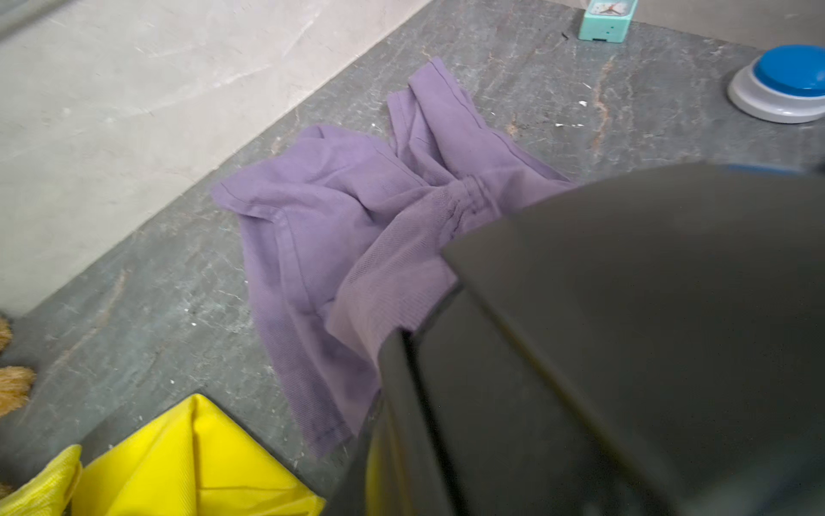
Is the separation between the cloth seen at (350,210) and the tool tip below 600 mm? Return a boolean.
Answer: True
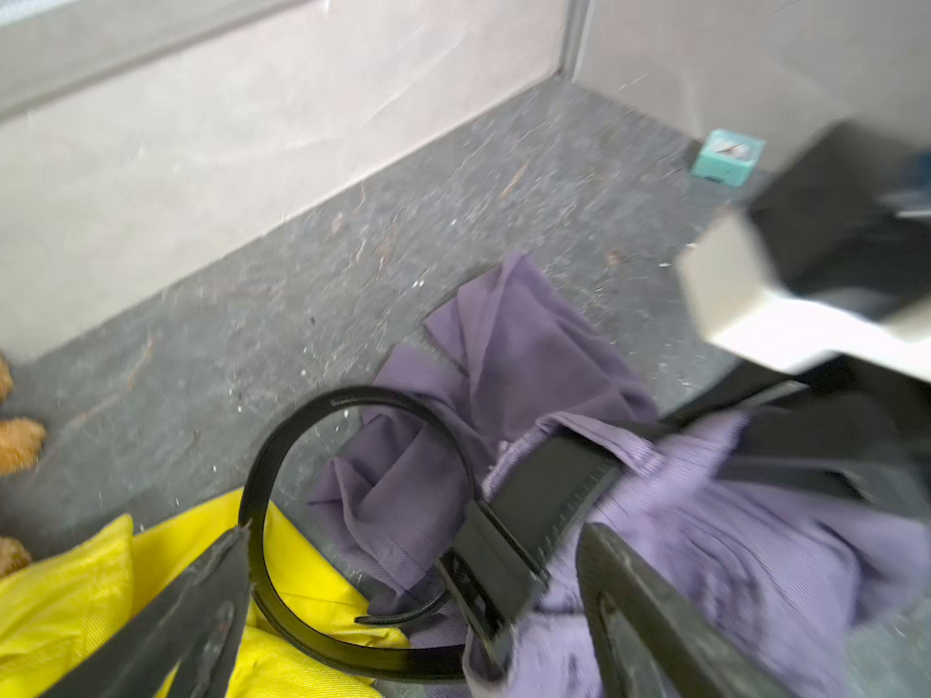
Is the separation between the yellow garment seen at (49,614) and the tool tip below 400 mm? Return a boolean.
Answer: True
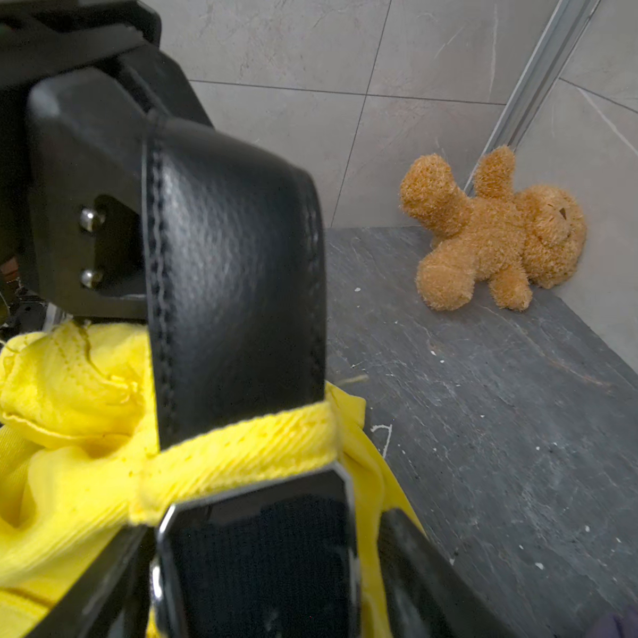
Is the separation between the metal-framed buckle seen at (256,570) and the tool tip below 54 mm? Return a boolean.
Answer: True
